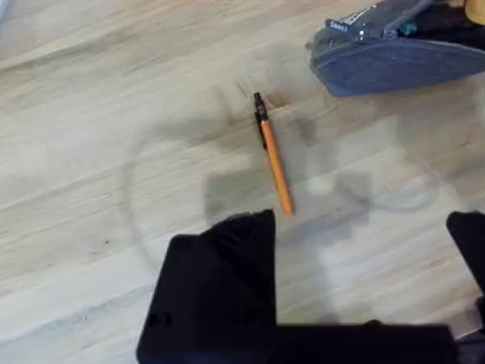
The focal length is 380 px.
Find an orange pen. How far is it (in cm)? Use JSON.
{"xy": [262, 113], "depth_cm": 43.2}
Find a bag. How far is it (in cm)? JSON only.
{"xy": [406, 45], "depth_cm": 36.1}
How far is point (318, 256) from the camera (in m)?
0.464
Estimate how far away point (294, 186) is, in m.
0.453
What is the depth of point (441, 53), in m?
0.369
